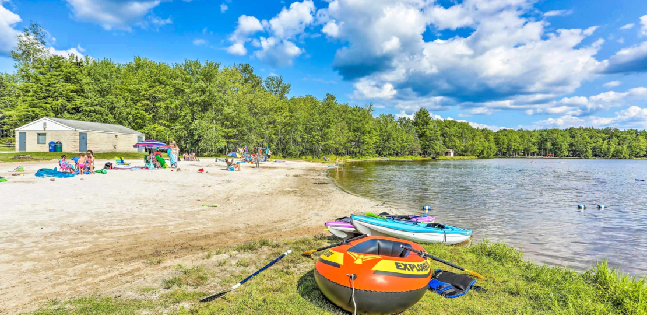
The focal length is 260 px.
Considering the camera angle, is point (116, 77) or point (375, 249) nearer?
point (375, 249)

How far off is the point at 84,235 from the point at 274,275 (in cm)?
582

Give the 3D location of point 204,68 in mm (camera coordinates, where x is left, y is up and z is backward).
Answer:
(19306, 14468, -42312)

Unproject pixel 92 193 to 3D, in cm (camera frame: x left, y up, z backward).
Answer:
(987, -156, -1112)

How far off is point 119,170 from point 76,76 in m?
33.7

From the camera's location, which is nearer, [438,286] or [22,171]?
[438,286]

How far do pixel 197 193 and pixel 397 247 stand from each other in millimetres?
11486

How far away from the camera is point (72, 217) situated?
8.37m

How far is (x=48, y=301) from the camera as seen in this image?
163 inches

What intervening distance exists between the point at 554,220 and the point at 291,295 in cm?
1360

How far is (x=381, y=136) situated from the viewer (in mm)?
79812

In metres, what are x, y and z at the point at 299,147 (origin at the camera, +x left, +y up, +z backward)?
(5.28, 2.15, -58.19)

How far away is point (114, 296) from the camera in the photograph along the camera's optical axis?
14.4 feet

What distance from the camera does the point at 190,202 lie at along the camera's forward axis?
38.1 ft

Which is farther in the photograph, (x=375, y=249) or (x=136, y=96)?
(x=136, y=96)

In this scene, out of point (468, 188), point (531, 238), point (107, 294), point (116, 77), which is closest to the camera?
point (107, 294)

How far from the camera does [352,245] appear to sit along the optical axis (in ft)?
16.3

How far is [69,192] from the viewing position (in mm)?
10961

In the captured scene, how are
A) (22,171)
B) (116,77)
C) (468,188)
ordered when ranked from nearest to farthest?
(22,171) → (468,188) → (116,77)

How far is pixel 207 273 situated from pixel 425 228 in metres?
6.03

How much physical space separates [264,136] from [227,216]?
41.3 meters

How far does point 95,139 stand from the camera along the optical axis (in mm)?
31578

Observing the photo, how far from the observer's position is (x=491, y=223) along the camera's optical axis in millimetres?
11367
